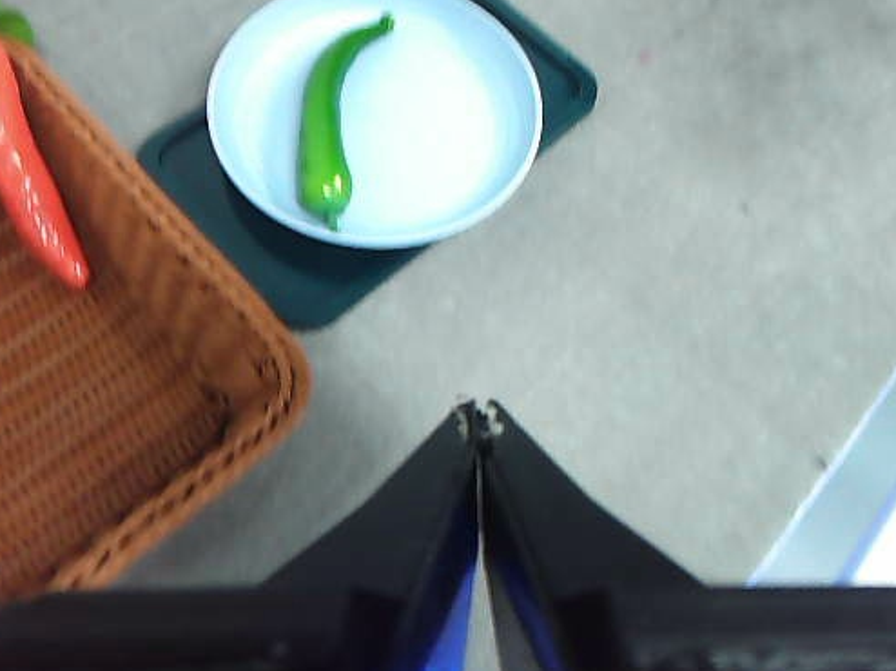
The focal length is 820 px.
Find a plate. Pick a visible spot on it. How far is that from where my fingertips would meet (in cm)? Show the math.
Where the fingertips would meet: pixel (486, 460), depth ≈ 12.3 cm
Plate: pixel (439, 97), depth ≈ 54.4 cm
Forward = object depth - fingertip depth = 54.4 - 12.3 = 42.1 cm
Right of the fingertips ≈ -2.8 cm
Down from the fingertips ≈ -13.9 cm
Distance = √(forward² + right² + down²) = √(42.1² + (-2.8)² + (-13.9)²) = 44.4 cm
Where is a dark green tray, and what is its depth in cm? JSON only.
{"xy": [311, 280], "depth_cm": 46.9}
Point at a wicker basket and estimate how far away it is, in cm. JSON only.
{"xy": [64, 423], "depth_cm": 40.8}
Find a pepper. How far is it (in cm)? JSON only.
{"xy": [323, 169], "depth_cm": 47.7}
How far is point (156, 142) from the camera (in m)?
0.501
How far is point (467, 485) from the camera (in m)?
0.108
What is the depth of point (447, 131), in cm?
53.1
